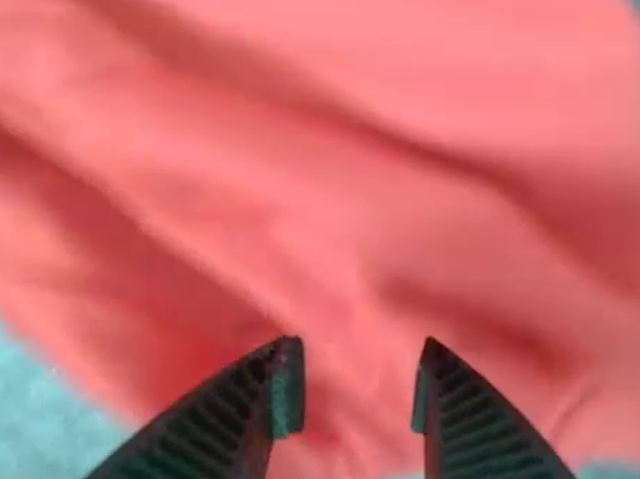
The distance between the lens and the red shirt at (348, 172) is 14.9 cm.
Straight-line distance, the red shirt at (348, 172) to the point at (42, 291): 8.8 cm.
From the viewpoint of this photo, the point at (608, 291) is 15.5 cm away.
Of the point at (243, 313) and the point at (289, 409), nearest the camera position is the point at (289, 409).
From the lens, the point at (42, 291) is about 17.0 cm away.
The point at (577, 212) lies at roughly 14.8 cm from the camera.
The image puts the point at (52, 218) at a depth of 16.2 cm.
